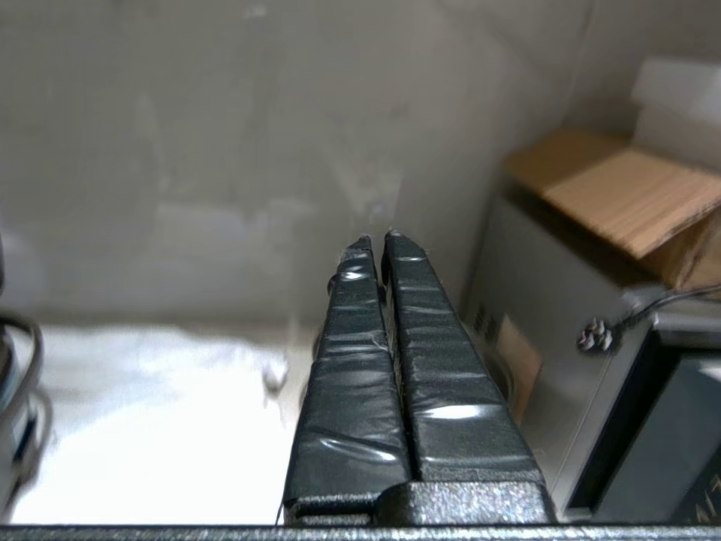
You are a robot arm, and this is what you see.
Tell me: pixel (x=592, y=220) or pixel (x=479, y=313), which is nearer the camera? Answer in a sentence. Between pixel (x=592, y=220) and pixel (x=479, y=313), the one more in the foreground is pixel (x=592, y=220).
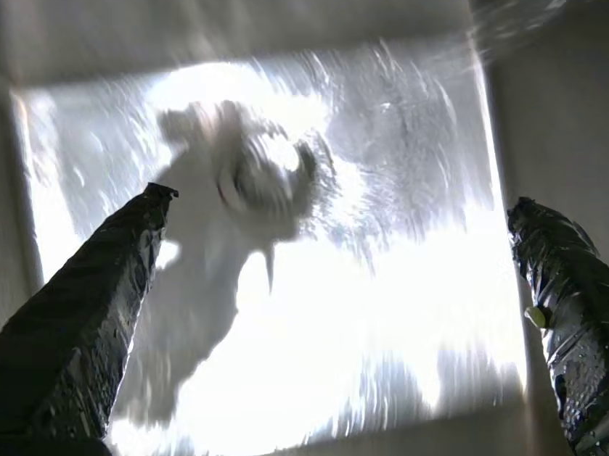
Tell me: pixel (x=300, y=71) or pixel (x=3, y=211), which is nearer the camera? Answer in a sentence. Between pixel (x=300, y=71) and pixel (x=3, y=211), the one more in the foreground is pixel (x=3, y=211).
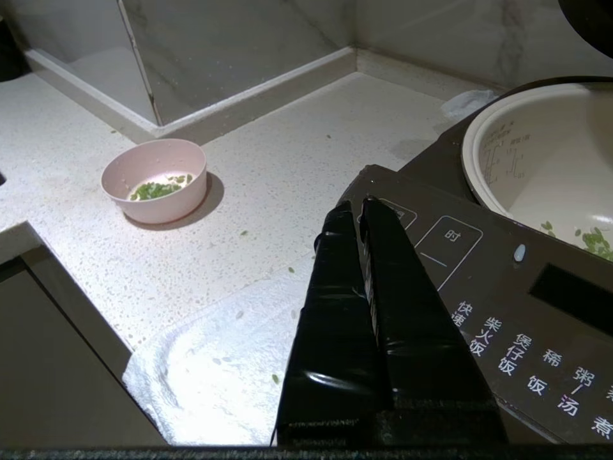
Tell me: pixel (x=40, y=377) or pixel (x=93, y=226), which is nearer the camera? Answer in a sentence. Between pixel (x=40, y=377) and pixel (x=93, y=226), the one more in the foreground is pixel (x=93, y=226).
